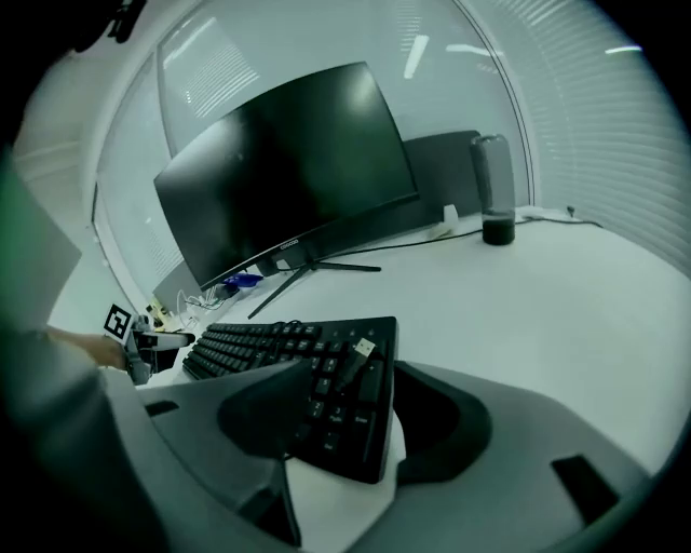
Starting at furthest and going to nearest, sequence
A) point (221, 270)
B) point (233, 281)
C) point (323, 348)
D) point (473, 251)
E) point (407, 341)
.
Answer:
point (233, 281), point (221, 270), point (473, 251), point (407, 341), point (323, 348)

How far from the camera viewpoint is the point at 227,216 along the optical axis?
31.6 cm

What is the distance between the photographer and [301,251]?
0.447 m

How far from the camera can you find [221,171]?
0.276 meters

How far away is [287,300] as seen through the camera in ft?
1.198

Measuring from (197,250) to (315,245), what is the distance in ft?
1.110

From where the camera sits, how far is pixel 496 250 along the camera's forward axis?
0.799ft

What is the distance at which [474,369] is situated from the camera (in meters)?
0.119

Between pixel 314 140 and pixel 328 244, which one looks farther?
pixel 328 244

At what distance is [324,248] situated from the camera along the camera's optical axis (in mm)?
501

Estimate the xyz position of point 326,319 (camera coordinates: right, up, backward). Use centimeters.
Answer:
(-3.4, -6.8, -26.5)

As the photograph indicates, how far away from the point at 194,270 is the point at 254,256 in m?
0.204

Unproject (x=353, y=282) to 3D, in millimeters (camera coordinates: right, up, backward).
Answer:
(13, -8, -333)

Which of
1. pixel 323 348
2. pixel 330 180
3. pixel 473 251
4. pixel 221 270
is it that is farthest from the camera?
pixel 221 270

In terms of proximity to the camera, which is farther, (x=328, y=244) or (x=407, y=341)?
(x=328, y=244)

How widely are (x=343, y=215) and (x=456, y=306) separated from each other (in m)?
0.271

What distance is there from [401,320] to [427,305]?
4.3 centimetres

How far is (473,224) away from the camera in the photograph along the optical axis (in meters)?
0.362

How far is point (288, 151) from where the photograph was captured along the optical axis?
278 mm

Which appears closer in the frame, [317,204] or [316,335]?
[316,335]

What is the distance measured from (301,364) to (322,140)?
0.383 metres

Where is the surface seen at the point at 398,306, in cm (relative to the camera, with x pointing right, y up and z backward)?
(7.6, -4.1, -23.2)

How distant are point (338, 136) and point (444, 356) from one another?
413 millimetres
